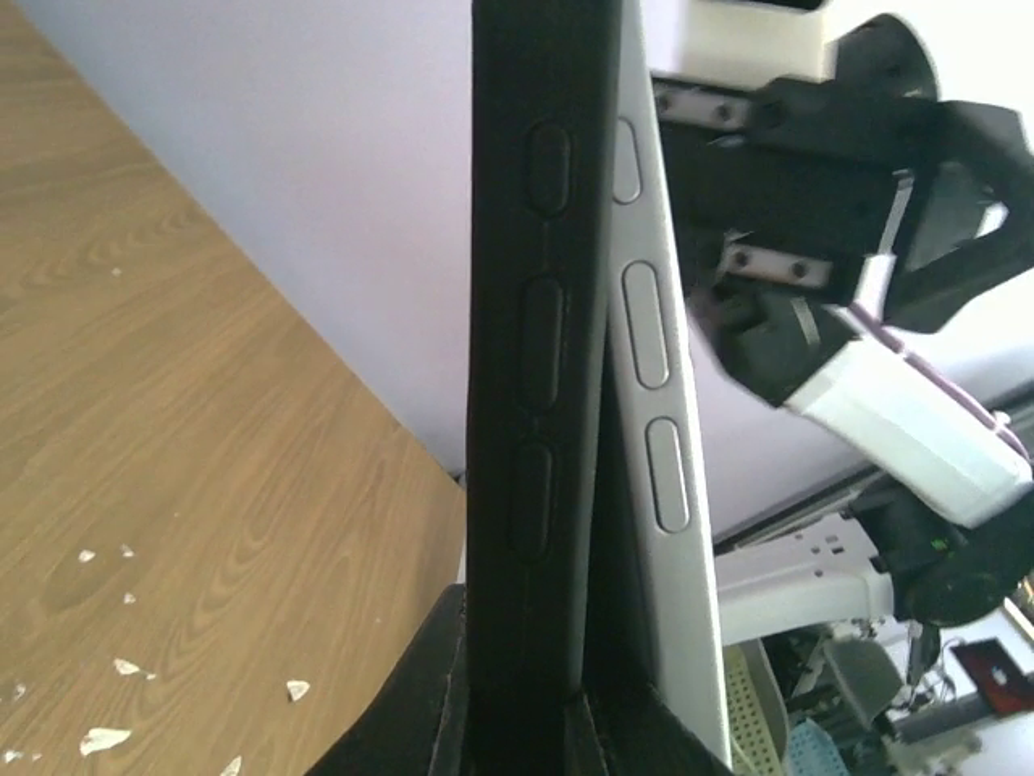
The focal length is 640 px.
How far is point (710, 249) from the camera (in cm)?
21.4
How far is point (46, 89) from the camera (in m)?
0.499
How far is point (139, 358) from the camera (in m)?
0.434
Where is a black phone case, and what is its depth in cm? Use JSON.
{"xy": [546, 52], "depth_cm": 5.0}
